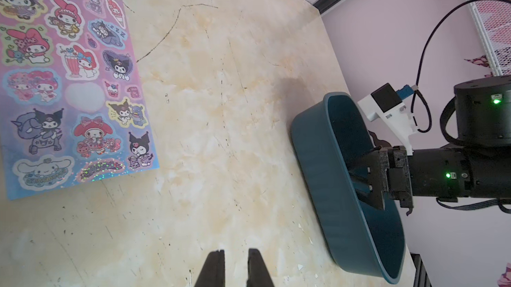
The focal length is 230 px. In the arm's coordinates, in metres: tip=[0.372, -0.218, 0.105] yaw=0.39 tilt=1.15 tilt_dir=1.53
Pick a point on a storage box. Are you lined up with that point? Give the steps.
Storage box: at (317, 157)
Going straight down, the gripper lands at: (138, 266)
Error right in the image ≈ 0.204 m
Error up in the image ≈ 0.120 m
Image right, in the arm's axes = (cos(yaw), sin(yaw)) = (cos(0.39), sin(0.39)) = (0.925, 0.380)
Image up, in the arm's axes = (-sin(yaw), cos(yaw)) = (-0.380, 0.925)
Move = error right × image right + error up × image up = 0.204 × (0.925, 0.380) + 0.120 × (-0.380, 0.925) = (0.143, 0.189) m
Goal = tip + move = (0.372, -0.218) + (0.143, 0.189) = (0.515, -0.029) m
Distance to move = √(0.143² + 0.189²) = 0.237 m
Lined up (within 0.02 m)? 0.237 ≥ 0.02, so no
